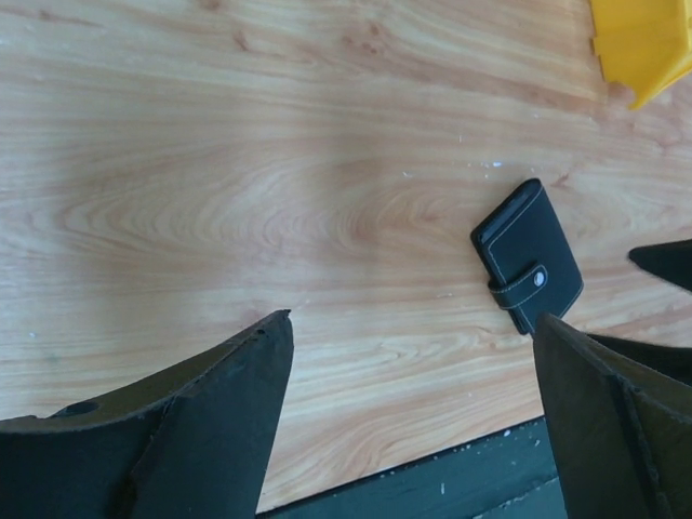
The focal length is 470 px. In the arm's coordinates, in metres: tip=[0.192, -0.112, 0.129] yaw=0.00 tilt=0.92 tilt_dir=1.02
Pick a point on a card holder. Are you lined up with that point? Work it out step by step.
Card holder: at (517, 238)
Spot straight below the gripper: (276, 266)
Error right in the picture ~ 0.169 m
Error up in the picture ~ 0.010 m
Picture right, in the arm's axes = (cos(yaw), sin(yaw)) = (cos(0.00), sin(0.00)) = (1.000, 0.000)
Picture up, in the arm's axes = (-sin(yaw), cos(yaw)) = (0.000, 1.000)
Move = error right * picture right + error up * picture up = 0.169 * (1.000, 0.000) + 0.010 * (0.000, 1.000) = (0.169, 0.010) m
Goal = tip + move = (0.192, -0.112) + (0.169, 0.010) = (0.361, -0.102) m
Distance to move = sqrt(0.169**2 + 0.010**2) = 0.169 m
Lined up (within 0.02 m)? 0.169 >= 0.02, so no
